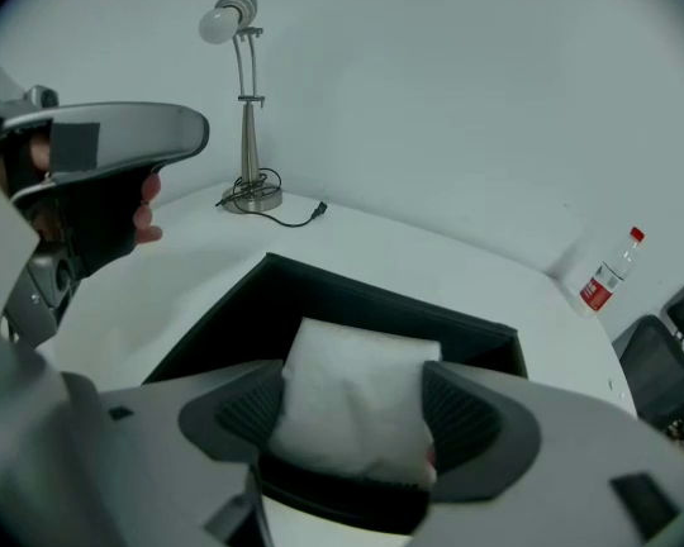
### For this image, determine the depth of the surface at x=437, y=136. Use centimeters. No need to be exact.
The camera is 32 centimeters from the surface at x=437, y=136.

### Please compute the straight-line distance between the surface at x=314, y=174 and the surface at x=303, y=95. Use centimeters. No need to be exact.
About 21 centimeters apart.

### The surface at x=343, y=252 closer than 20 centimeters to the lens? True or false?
False

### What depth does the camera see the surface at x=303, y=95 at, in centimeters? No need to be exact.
37 centimeters.

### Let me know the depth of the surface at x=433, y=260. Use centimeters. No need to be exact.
That's 34 centimeters.

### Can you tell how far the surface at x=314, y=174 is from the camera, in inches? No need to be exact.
19 inches, roughly.

